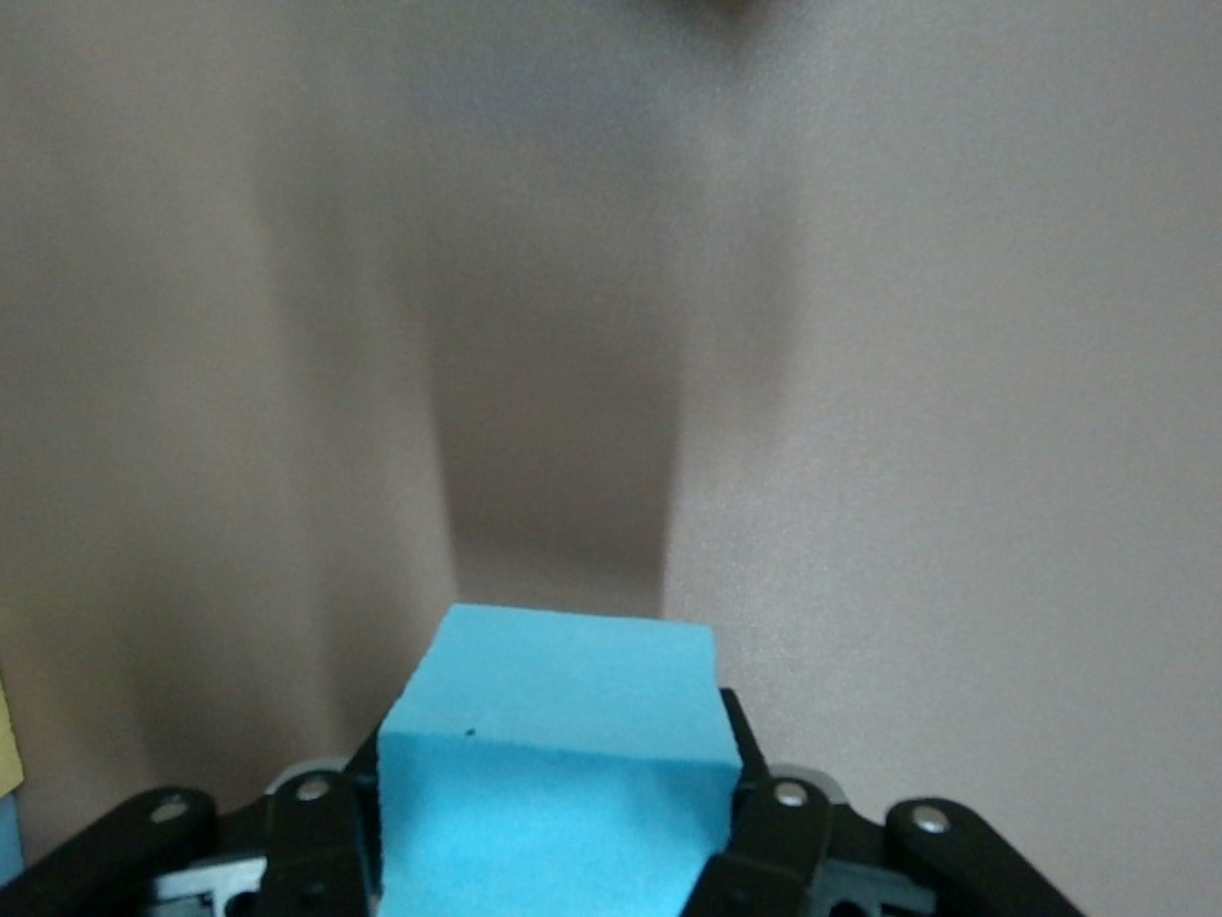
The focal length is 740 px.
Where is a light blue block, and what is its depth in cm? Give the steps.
Location: (558, 755)
Edges: (380, 761), (739, 761)
Size in the image = 739 − 380 = 359 px
Actual size ≈ 5.8 cm
Depth = focal length × actual size / size in the image = 740 × 5.8 / 359 = 12.0 cm
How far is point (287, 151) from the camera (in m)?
0.204
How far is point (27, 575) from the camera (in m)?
0.247
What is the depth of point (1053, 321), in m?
0.199
